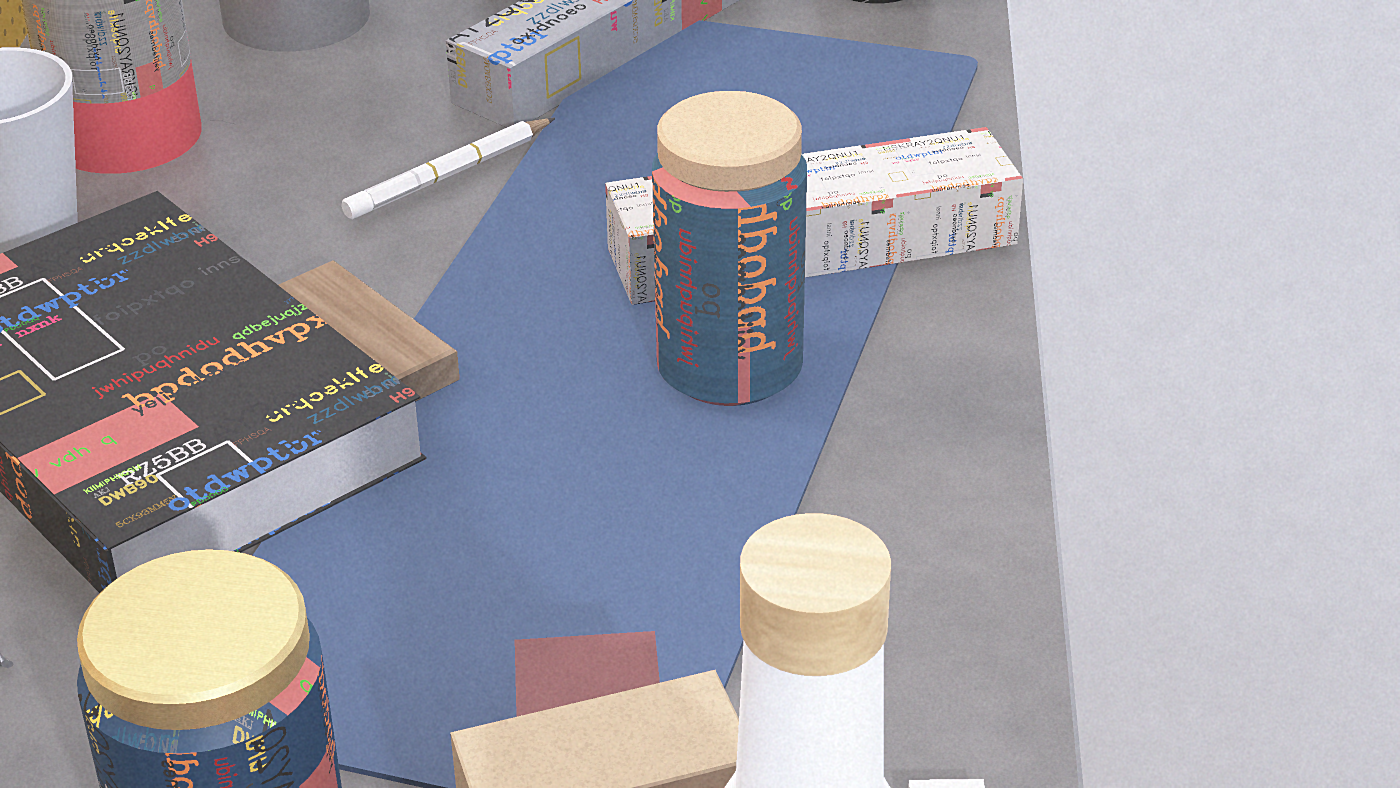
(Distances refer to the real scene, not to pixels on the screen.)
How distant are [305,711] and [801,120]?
543mm

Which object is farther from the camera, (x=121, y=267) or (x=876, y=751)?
(x=121, y=267)

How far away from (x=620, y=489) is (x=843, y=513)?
0.092m

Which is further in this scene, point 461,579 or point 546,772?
point 461,579

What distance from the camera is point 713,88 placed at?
121.1 cm

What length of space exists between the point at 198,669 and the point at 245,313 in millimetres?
312

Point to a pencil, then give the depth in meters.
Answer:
(441, 167), 1.135 meters

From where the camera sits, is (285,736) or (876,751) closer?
(876,751)

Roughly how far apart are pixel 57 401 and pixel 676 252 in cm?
26.0

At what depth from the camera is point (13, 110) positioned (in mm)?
1104

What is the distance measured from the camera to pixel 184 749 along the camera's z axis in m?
0.708

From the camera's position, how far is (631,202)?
3.454 ft

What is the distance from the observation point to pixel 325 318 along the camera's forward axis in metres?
1.016

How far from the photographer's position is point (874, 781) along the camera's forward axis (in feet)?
1.596

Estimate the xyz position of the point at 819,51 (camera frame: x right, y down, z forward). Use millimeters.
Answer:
(64, -184, 1242)

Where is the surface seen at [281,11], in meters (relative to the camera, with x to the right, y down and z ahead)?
(-0.224, -0.205, 1.238)

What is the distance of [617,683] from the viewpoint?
0.788m

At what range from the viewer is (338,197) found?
1134 mm
